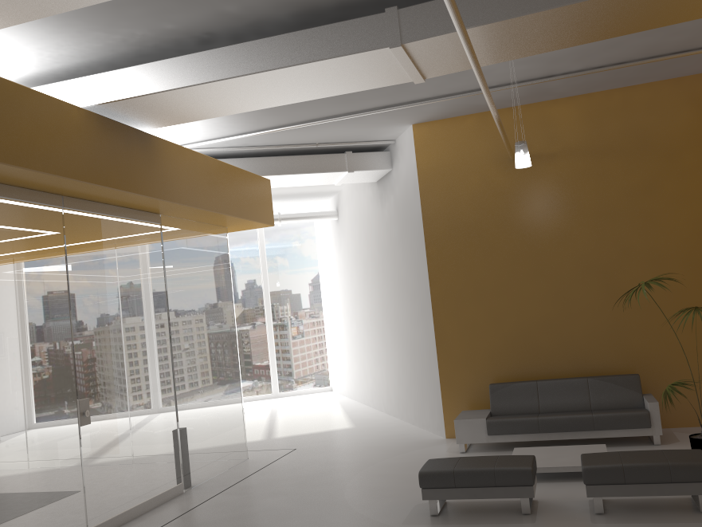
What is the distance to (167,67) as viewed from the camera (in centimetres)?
641

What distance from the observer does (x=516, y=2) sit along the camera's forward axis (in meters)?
5.52

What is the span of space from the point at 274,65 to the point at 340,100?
8.84ft

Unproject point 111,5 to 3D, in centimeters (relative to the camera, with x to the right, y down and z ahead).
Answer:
(-191, -205, 565)

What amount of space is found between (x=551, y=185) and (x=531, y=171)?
34 centimetres

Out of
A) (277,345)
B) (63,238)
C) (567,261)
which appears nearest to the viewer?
(63,238)

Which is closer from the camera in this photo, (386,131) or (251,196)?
(251,196)

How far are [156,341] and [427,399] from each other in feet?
14.2

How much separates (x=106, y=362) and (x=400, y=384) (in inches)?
230

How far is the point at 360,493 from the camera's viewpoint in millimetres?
7371

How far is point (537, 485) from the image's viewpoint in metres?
6.99

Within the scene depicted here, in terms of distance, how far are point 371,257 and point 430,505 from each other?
7.08m

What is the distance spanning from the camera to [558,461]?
23.8 ft

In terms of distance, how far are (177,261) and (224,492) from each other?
279 centimetres

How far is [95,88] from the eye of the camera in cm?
662

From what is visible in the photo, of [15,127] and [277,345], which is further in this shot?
[277,345]

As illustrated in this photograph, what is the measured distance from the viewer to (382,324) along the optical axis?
1267 cm

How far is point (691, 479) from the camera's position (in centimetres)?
564

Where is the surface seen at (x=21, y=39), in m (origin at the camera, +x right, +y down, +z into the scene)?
(-2.84, -1.92, 6.10)

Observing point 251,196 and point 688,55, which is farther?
point 251,196

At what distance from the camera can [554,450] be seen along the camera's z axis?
780 cm

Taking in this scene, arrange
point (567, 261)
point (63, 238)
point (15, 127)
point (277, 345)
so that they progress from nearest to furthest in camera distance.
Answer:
point (15, 127)
point (63, 238)
point (567, 261)
point (277, 345)

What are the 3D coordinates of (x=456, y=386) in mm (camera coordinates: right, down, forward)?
(1487, 1722, 9890)
